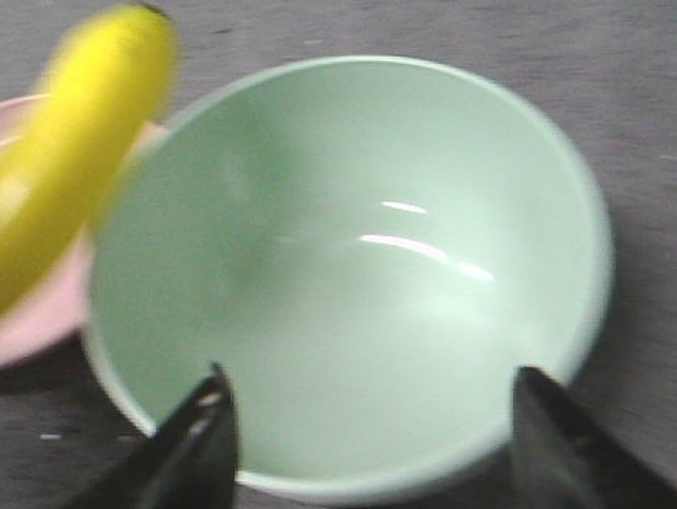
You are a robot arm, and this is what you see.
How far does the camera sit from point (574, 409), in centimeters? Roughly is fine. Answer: 10
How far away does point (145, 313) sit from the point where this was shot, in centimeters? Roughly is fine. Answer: 30
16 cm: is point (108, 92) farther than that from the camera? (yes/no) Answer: yes
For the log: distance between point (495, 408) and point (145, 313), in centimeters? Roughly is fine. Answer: 15
